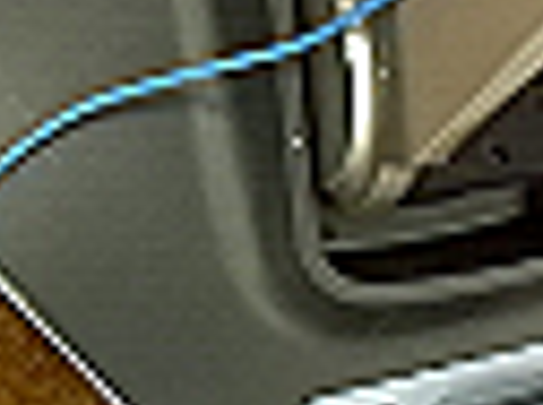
- distance from camera to the surface at 64,81 (inches): 14.1
- distance from camera to the surface at 142,288 (inches): 14.4
- distance from camera to the surface at 331,107 (inches): 12.9
- distance from camera to the surface at 193,56 (inches): 14.5
- distance from camera to the surface at 461,30 (inches): 10.4
- distance from camera to the surface at 349,176 (inches): 13.0
- the surface at 297,124 distance from viewpoint (inches): 13.7
